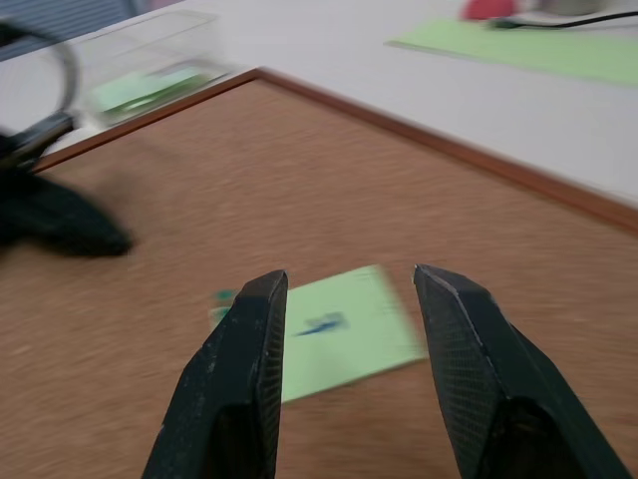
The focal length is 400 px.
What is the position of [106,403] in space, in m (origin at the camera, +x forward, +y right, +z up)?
(0.150, -0.080, -0.062)

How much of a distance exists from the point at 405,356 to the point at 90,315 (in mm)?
144

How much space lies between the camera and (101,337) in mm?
173

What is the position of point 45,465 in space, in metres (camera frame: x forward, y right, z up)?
(0.136, -0.094, -0.078)

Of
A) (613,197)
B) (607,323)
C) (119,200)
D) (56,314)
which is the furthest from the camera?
(119,200)

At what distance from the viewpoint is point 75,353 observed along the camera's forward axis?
6.61 inches

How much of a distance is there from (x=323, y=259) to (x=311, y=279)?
0.01 m

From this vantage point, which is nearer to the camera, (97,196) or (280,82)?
(97,196)

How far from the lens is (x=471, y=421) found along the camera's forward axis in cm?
6.8

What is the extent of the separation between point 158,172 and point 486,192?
0.695 feet

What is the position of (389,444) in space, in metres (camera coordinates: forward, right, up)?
(0.127, 0.024, -0.066)

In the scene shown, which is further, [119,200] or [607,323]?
[119,200]

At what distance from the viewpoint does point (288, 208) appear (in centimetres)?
22.4

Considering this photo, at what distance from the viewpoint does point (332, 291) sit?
6.93 inches

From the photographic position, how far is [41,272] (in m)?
0.21

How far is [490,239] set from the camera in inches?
7.38

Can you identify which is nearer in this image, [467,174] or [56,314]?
[56,314]

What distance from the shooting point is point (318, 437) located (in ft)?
0.43

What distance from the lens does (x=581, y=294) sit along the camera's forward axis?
15.9 cm

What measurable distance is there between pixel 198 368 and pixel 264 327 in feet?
0.04

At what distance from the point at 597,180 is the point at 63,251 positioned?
30.9cm

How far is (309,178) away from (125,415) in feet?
0.52

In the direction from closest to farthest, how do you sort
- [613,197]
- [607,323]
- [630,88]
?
[607,323] < [613,197] < [630,88]
